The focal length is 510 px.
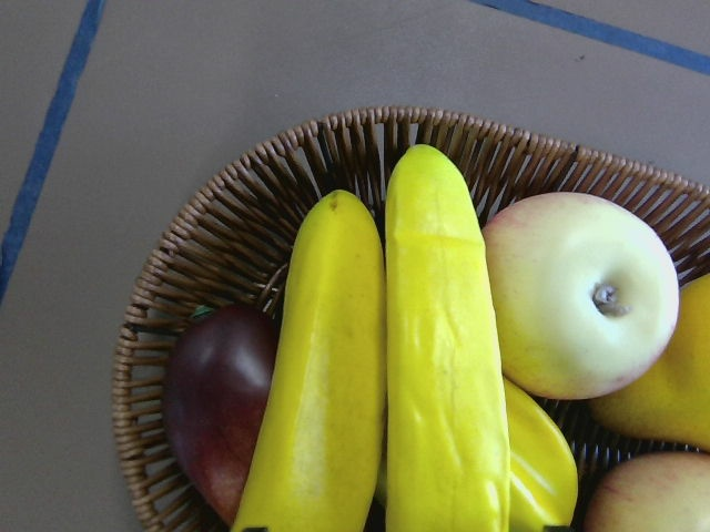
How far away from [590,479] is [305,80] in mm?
236

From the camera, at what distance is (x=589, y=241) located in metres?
0.178

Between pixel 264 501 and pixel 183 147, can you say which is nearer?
pixel 264 501

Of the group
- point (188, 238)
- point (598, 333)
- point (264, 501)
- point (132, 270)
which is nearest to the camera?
point (264, 501)

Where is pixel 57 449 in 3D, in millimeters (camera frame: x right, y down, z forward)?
(-141, 87, 240)

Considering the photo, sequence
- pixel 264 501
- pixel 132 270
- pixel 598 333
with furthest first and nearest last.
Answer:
pixel 132 270, pixel 598 333, pixel 264 501

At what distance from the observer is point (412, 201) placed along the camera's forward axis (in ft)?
0.601

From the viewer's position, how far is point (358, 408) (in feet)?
0.539

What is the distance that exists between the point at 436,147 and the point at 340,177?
0.144 feet

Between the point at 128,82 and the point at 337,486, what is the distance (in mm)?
214

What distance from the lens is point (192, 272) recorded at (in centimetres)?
21.4

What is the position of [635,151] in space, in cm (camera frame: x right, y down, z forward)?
(14.3, -5.8, 26.4)

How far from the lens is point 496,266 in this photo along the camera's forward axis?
0.187 meters

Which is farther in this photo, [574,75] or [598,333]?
[574,75]

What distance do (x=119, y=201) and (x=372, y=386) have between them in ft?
0.529

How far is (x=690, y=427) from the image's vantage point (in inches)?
7.79

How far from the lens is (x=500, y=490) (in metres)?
0.146

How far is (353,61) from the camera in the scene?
0.850 ft

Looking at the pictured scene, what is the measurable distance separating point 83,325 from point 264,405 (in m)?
0.119

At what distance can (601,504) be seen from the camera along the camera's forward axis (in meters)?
0.209

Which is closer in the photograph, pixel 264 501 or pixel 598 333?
pixel 264 501

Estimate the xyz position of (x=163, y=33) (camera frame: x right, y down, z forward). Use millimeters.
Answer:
(-96, -115, 256)

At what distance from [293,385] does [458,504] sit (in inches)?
2.36
